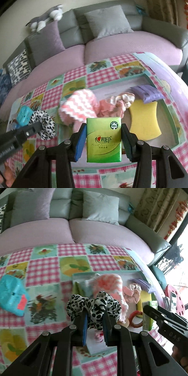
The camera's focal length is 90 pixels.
> Work out how far the yellow sponge at column 144, row 123 is from the camera's viewpoint. Answer in millimetres. Return JSON.
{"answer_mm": 159}
> Which is further off, the green tissue pack at column 104, row 140 or the purple pack at column 146, row 92? Return JSON.
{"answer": "purple pack"}
> Would you say the pink zigzag cloth at column 79, row 107 or the point at column 46, row 120 is farther from the camera? Return JSON.
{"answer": "pink zigzag cloth at column 79, row 107"}
> What's the depth to the pink crumpled cloth at column 115, row 104 in millimetres? Return JSON.
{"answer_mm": 195}
> Depth reading at the point at column 49, row 89 in millimetres? Return JSON.
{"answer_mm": 431}
